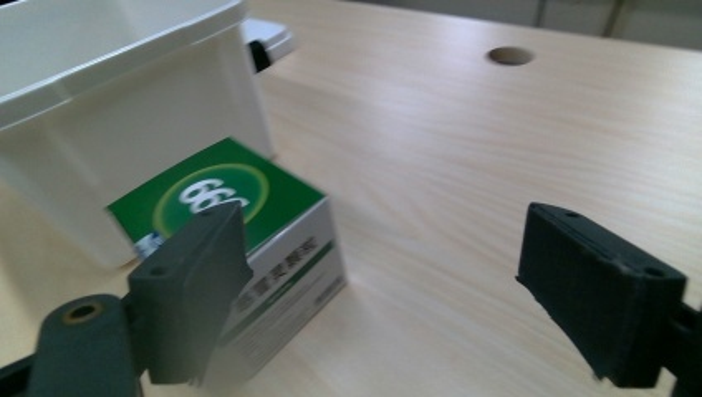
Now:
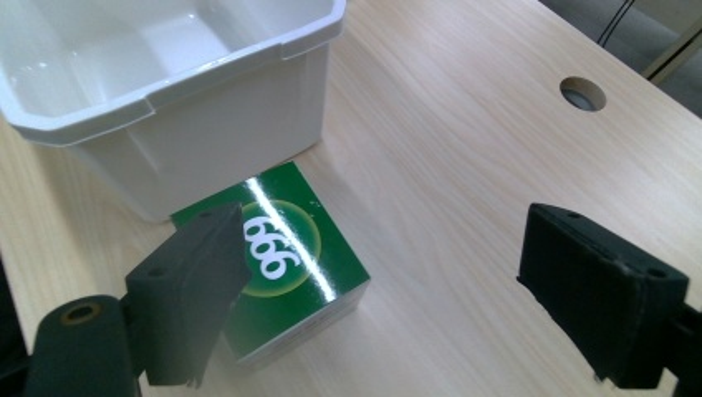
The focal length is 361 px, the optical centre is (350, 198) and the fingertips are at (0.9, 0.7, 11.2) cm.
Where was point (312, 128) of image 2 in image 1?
[257, 134]
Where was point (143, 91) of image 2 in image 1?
[53, 77]
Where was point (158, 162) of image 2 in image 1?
[90, 172]
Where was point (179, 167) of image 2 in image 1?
[120, 184]
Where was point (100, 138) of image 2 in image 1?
[9, 133]
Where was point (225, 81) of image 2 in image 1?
[141, 72]
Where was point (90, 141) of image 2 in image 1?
[2, 138]
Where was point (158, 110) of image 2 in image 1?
[73, 99]
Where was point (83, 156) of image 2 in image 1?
[7, 169]
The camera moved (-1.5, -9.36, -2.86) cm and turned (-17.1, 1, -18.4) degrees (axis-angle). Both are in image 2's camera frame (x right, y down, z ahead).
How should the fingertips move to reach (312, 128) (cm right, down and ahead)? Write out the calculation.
Match in image 1: (257, 134)
Lens distortion: small
Corrected for the turn = (257, 134) rotated by (17.1, -1, 18.4) degrees = (286, -18)
Shift in y = -18 - 128 = -146 px
Pixels from centre = -18 - 198 = -216 px
Depth = (focal length × move down - pixels from centre × move ahead) / shift = (361 × (-9.36) - (-216) × (-2.86)) / (-146) = (-3378.96 - 617.76) / (-146) = -3996.72 / (-146) = 27.4 cm
Right of the camera = (x - centre x) × depth / focal length = (312 - 350) × 27.4 / 361 = -2.9 cm
Down from the camera = (y - centre y) × depth / focal length = (128 - 198) × 27.4 / 361 = -5.3 cm
From the fingertips = (right, down, depth) - fingertips = (-2.9, -5.3, 27.4) - (0.9, 0.7, 11.2) = (-3.8, -6.0, 16.2) cm
Is that point where the fingertips would close? no
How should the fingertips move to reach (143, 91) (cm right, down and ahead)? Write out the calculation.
Match in image 1: (53, 77)
Lens distortion: small
Corrected for the turn = (53, 77) rotated by (17.1, -1, 18.4) degrees = (61, -182)
Shift in y = -182 - 91 = -273 px
Pixels from centre = -182 - 198 = -380 px
Depth = (focal length × move down - pixels from centre × move ahead) / shift = (361 × (-9.36) - (-380) × (-2.86)) / (-273) = (-3378.96 - 1086.8) / (-273) = -4465.76 / (-273) = 16.4 cm
Right of the camera = (x - centre x) × depth / focal length = (143 - 350) × 16.4 / 361 = -9.4 cm
Down from the camera = (y - centre y) × depth / focal length = (91 - 198) × 16.4 / 361 = -4.9 cm
From the fingertips = (right, down, depth) - fingertips = (-9.4, -4.9, 16.4) - (0.9, 0.7, 11.2) = (-10.3, -5.6, 5.2) cm
Is that point where the fingertips would close? no
